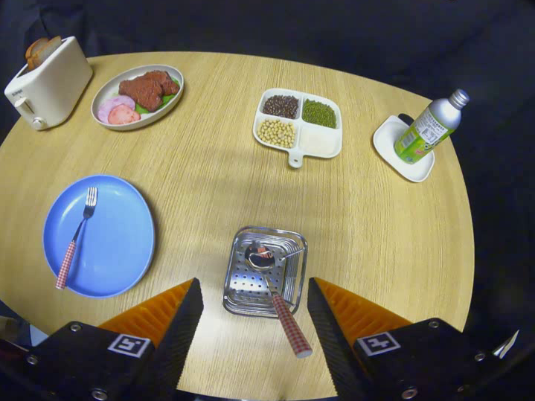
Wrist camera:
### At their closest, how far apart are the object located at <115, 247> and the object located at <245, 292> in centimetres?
10

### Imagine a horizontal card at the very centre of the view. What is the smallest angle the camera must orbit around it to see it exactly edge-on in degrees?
68

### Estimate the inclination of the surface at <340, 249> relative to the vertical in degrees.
90

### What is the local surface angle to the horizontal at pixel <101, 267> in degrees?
2

